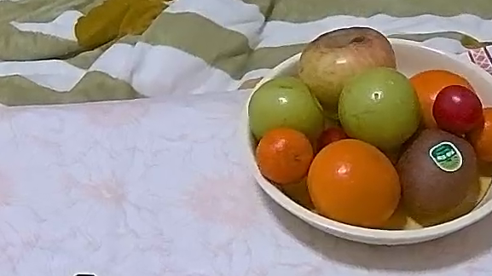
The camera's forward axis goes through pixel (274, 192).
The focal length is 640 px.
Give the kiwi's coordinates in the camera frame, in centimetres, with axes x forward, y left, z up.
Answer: (39.2, -9.0, -2.2)
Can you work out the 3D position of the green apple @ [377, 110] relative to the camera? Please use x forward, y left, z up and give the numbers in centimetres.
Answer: (40.4, -5.3, 1.4)
